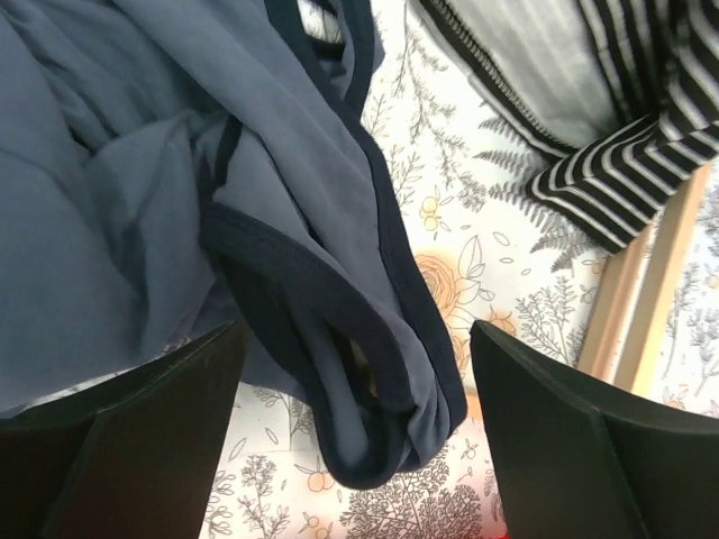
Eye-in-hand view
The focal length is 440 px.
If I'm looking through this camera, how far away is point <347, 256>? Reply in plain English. It's roughly 185 mm from the lens.
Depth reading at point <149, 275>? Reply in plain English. Roughly 159 mm from the viewpoint.
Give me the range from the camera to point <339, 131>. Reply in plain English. Point <339, 131> sits about 187 mm away.
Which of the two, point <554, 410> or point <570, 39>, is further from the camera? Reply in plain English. Probably point <570, 39>.
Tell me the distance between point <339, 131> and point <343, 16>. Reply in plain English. About 74 mm apart.
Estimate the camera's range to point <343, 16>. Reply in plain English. Close to 217 mm.
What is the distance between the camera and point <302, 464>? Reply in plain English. Somewhere near 238 mm.
